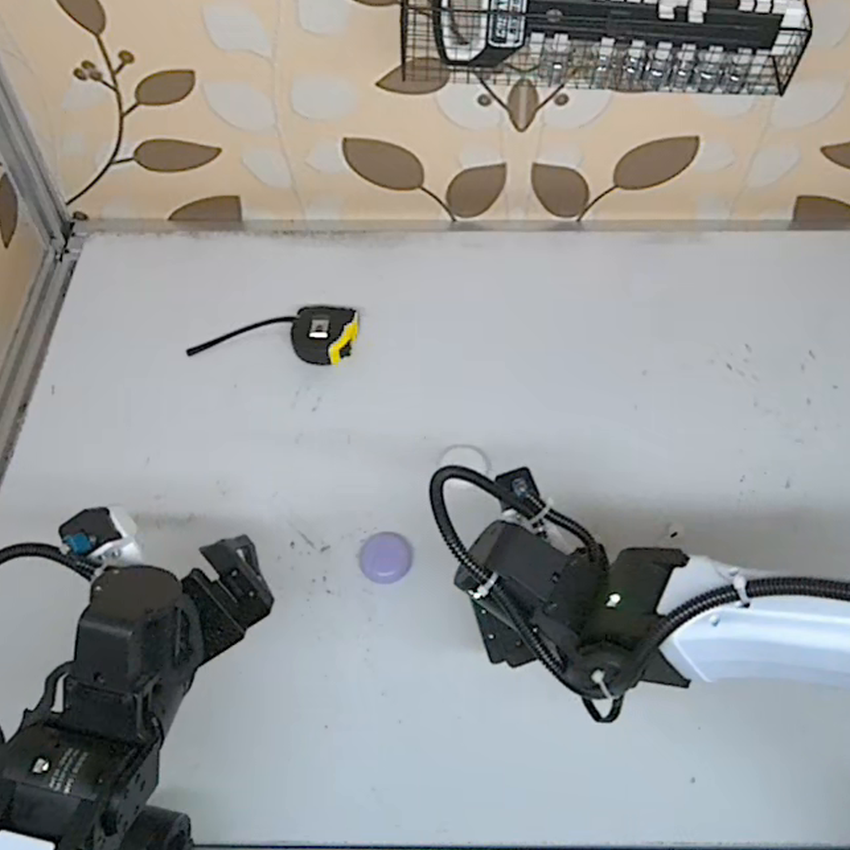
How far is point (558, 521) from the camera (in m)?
0.762
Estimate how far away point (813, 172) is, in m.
1.185
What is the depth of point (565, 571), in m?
0.667
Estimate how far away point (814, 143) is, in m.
1.164
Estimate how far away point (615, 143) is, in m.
1.159
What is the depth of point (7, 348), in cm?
117.1
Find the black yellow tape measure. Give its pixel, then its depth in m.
(317, 335), 1.080 m
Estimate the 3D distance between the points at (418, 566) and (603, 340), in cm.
33.9
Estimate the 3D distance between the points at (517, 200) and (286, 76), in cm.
32.8
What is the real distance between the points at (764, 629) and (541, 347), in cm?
57.7
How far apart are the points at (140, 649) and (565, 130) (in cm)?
76.1
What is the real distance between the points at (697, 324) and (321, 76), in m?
0.517
